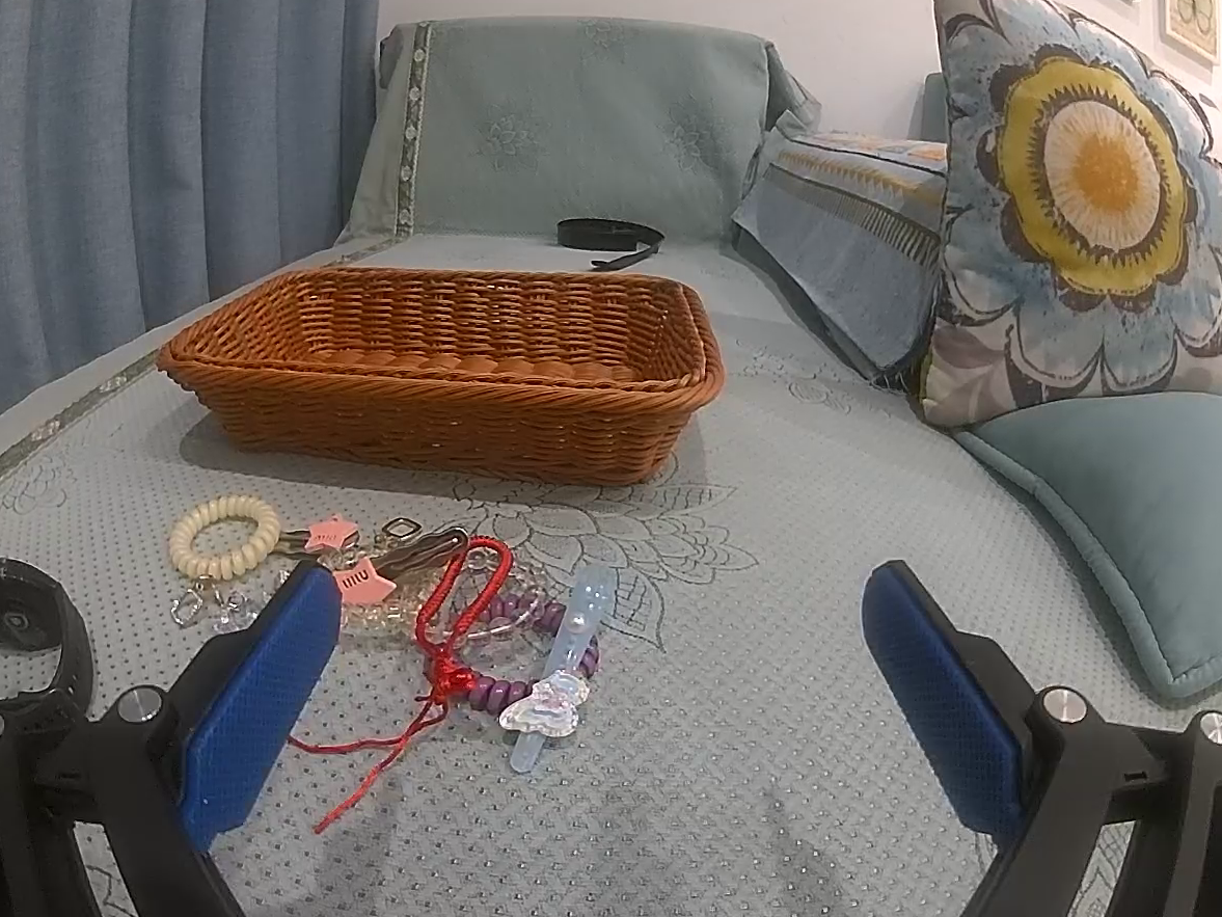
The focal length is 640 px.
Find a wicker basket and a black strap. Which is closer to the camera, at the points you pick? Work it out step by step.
Wicker basket: at (497, 346), depth ≈ 42.8 cm
Black strap: at (578, 234), depth ≈ 106.3 cm
Compare the depths: 42.8 < 106.3
Answer: wicker basket
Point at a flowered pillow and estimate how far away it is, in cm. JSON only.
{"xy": [1127, 243], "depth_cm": 32.2}
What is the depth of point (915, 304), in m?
0.50
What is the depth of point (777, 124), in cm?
112.1
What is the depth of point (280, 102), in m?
0.93
